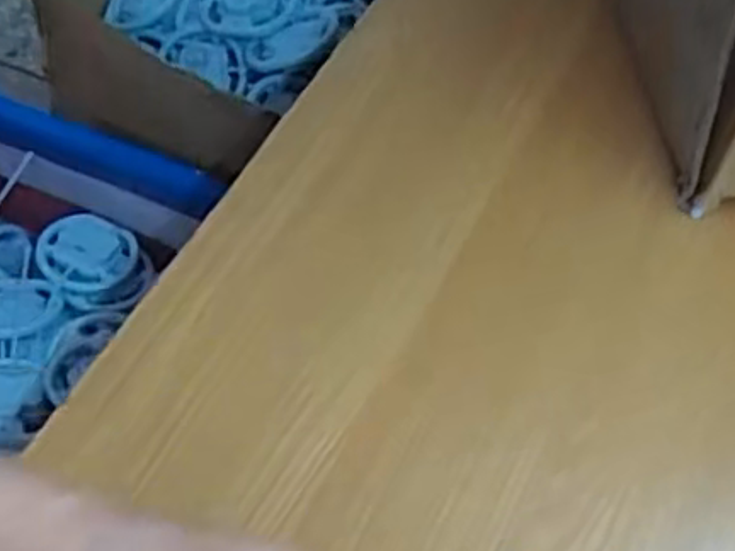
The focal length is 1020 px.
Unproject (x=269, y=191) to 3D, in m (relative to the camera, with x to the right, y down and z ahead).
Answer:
(-0.056, -0.047, 0.567)

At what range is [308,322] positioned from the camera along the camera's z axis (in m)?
0.520

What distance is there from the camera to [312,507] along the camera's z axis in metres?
0.462

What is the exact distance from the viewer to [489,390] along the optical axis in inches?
20.12

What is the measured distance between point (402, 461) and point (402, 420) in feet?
0.072

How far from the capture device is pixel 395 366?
1.681ft

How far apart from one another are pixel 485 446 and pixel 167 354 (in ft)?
0.528

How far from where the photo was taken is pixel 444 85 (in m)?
0.649

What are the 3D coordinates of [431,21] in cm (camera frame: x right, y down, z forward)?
(4.0, -16.6, 67.6)

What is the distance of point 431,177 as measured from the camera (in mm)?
600

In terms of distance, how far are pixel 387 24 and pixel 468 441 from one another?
29.8 cm

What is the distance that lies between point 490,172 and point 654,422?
17.8 centimetres

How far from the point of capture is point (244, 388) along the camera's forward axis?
19.36 inches

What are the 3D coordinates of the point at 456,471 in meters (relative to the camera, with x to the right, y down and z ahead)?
(0.041, 0.092, 0.479)

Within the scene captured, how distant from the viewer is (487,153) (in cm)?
61.9

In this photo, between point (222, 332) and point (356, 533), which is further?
point (222, 332)

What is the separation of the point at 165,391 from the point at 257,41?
71.4cm

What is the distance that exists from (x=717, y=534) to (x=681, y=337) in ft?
0.367

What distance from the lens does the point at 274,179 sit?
0.574m
